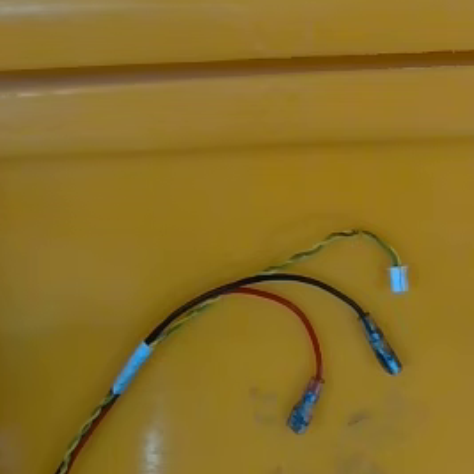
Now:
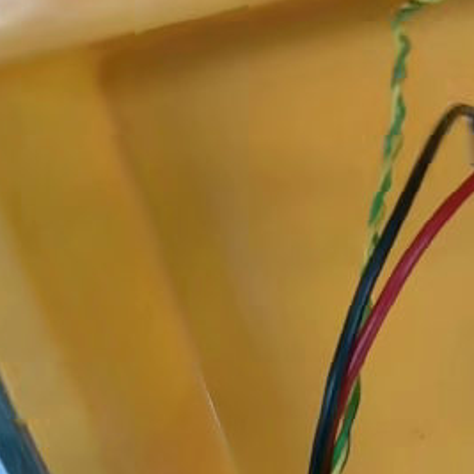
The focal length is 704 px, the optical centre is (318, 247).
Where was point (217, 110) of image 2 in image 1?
out of view
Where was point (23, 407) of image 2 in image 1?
out of view
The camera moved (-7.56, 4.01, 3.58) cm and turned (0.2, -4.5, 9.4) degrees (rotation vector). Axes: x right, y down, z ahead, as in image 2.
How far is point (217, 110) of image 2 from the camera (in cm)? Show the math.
Same point in image 1: out of view, so can't triangulate
Depth by eye: about 19.9 cm
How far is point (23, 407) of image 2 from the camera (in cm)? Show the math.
Same point in image 1: out of view, so can't triangulate
Depth by eye: about 16.2 cm
